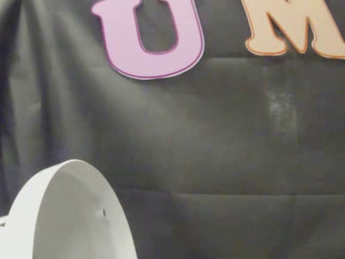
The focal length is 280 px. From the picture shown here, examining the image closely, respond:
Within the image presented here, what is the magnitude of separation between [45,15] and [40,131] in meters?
0.50

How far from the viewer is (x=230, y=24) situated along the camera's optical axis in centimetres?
78.5

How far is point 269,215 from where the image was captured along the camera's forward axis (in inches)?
27.47

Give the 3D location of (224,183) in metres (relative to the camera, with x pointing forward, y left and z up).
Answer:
(0.727, -0.141, -0.152)

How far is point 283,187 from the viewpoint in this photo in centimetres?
70.7

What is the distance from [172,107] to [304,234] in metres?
0.54

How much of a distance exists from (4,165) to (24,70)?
1.105 ft

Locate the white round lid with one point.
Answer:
(73, 227)

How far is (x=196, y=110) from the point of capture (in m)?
0.77

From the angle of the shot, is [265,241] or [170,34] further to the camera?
[170,34]

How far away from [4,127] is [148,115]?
15.78 inches

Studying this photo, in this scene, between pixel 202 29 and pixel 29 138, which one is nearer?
pixel 29 138

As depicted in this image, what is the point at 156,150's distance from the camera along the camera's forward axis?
0.76 metres

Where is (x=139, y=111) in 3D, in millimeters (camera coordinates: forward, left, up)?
(789, 89, 58)

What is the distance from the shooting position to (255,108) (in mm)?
751

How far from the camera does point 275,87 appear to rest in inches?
29.49

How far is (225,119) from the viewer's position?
0.76m
